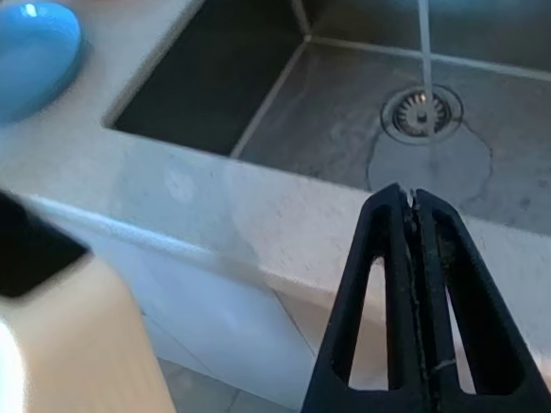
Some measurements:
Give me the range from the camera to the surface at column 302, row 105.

36.2 in

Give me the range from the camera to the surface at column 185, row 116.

31.8 in

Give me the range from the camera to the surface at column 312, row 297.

20.9 in

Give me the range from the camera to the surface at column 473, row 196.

29.8 in

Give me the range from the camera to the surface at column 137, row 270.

28.4 in

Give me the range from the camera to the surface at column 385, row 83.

35.4 in

